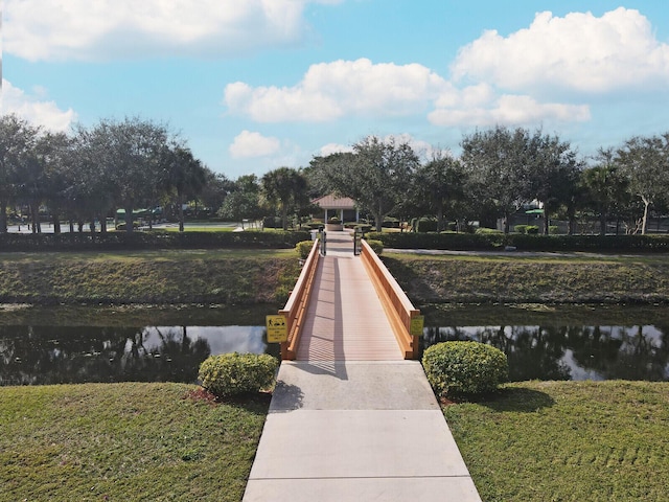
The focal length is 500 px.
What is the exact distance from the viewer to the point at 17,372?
39.1 ft

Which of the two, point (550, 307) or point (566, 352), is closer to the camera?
point (566, 352)

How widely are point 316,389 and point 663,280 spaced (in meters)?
20.1

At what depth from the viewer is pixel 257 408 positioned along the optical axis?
313 inches

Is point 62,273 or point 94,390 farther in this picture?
point 62,273

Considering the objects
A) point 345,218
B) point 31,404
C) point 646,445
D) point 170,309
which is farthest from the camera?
point 345,218

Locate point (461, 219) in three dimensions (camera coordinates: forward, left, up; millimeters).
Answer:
(40094, -10156, 2549)

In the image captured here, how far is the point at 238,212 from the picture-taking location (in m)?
46.0

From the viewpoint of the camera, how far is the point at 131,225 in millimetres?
31234

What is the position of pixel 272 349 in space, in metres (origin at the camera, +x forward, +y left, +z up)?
(13.77, 1.71, -2.71)

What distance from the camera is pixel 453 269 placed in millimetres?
22734

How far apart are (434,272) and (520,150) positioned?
1275 centimetres

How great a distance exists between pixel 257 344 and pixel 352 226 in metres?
29.0

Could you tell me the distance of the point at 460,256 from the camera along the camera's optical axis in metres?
24.7

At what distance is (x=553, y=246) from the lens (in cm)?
2748

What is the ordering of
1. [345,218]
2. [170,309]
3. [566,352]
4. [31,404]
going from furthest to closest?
[345,218] → [170,309] → [566,352] → [31,404]

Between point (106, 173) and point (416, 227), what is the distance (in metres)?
21.9

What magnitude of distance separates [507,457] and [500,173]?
1039 inches

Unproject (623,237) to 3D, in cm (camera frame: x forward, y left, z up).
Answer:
(2758, -1590, 72)

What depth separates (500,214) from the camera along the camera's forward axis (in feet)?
135

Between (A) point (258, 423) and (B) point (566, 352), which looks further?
(B) point (566, 352)

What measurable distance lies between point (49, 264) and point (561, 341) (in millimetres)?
21105

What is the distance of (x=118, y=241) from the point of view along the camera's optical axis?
2742 centimetres
